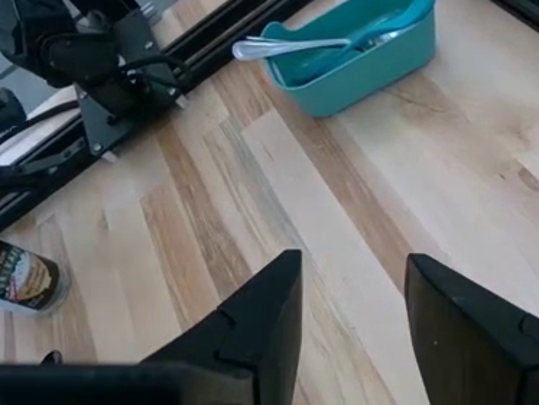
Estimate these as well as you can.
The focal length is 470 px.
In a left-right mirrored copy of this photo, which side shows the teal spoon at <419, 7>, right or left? Left
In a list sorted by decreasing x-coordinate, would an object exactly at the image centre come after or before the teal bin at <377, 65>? After
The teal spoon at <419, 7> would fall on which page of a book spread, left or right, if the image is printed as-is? Right
